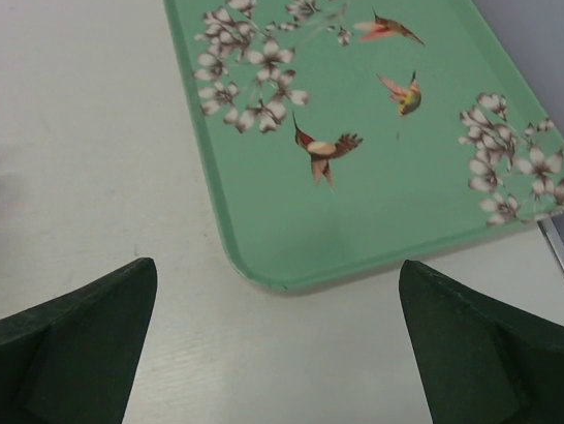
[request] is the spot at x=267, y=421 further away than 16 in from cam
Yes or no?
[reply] No
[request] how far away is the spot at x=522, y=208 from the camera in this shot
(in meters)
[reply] 0.337 m
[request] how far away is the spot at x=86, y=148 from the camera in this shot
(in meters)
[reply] 0.354 m
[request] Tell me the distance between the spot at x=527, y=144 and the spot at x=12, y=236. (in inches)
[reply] 17.5 in
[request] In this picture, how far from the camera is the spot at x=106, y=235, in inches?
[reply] 12.6 in
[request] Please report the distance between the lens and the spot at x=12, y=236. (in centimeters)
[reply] 31.9 cm
